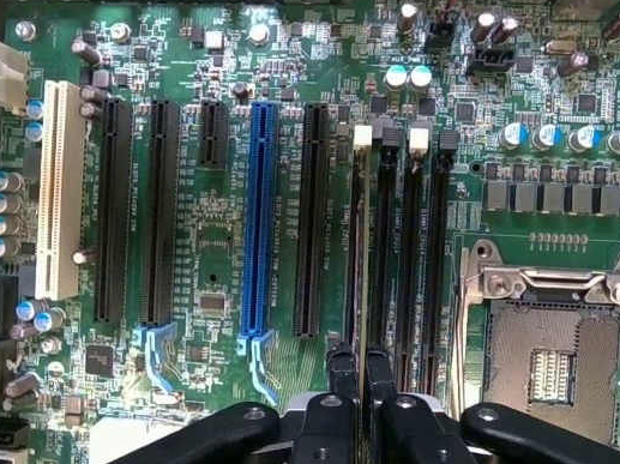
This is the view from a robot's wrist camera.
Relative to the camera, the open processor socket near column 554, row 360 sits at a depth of 18 centimetres.
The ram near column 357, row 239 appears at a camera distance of 18 centimetres.
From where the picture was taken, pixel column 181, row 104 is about 19 centimetres away.
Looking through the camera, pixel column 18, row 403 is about 20 centimetres away.
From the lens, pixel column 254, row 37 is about 19 centimetres away.
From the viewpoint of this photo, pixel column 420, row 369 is 18 centimetres away.
